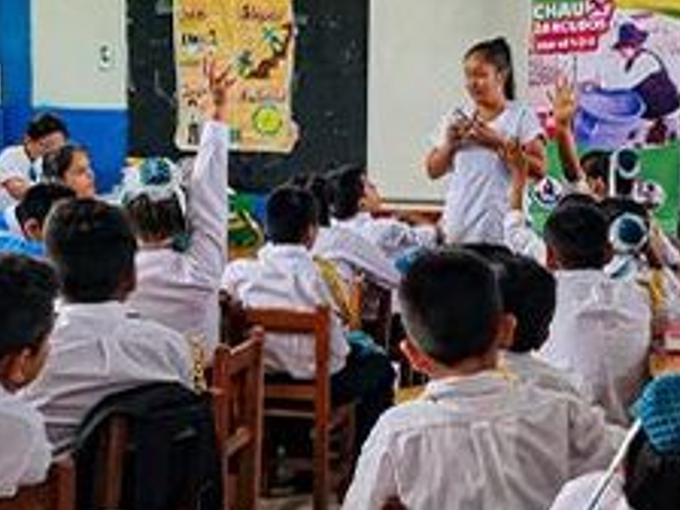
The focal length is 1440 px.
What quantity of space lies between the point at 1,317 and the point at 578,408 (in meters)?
0.95

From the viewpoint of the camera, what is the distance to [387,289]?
18.2 feet

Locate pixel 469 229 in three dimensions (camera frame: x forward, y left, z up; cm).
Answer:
(580, -52, 10)

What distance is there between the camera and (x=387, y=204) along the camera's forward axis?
810cm

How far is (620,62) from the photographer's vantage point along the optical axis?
7.72 meters

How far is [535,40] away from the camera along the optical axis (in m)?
7.84

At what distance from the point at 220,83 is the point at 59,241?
5499 mm

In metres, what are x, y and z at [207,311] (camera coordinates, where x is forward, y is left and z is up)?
(4.18, 0.38, -0.16)

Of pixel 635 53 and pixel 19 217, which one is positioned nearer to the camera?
pixel 19 217

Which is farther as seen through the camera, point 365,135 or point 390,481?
point 365,135

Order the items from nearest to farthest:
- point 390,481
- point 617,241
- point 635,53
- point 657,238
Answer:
point 390,481, point 617,241, point 657,238, point 635,53

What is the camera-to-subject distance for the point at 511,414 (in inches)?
90.1

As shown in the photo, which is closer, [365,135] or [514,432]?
[514,432]

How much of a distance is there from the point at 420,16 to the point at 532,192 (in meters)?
2.83

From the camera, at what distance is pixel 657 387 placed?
1469 mm

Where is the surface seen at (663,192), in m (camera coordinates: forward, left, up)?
(7.73, -1.76, 0.34)

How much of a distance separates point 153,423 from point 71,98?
629 centimetres

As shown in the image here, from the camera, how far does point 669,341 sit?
140 inches

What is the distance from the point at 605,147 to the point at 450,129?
234 centimetres

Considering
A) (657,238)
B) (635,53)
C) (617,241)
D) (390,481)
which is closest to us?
(390,481)

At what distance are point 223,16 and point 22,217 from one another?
12.9 ft

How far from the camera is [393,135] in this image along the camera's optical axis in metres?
8.47

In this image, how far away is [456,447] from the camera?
2.24 metres
